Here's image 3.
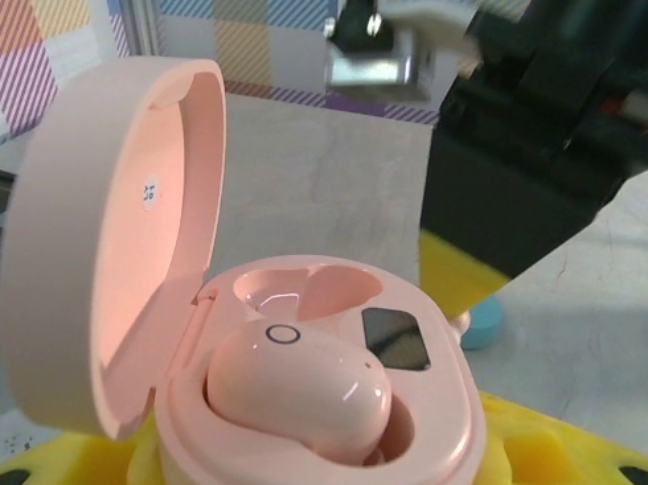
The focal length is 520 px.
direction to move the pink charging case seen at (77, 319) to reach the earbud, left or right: right
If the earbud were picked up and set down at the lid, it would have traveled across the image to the left.
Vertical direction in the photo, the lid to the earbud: down.
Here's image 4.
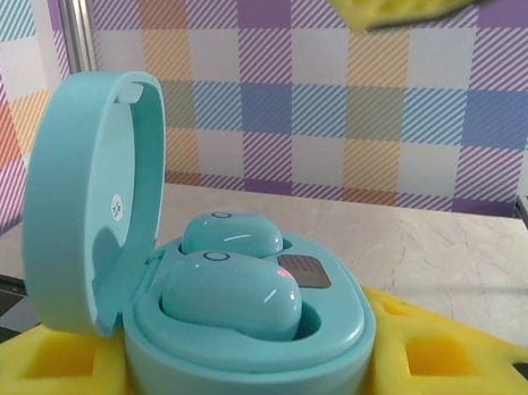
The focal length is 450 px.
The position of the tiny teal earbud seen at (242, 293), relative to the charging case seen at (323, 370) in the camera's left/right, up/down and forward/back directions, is 1 centimetre to the left, 1 centimetre up and 1 centimetre forward.
